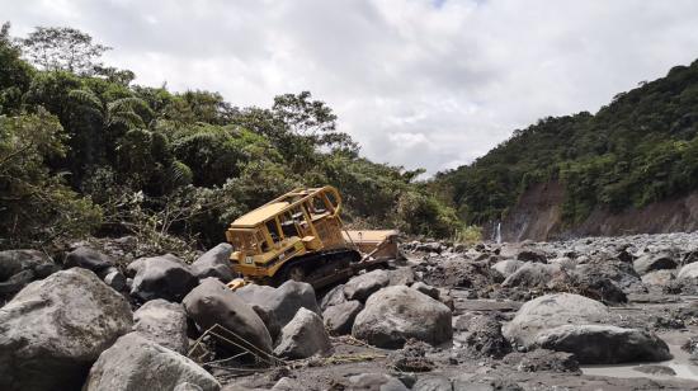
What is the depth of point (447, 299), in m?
9.031
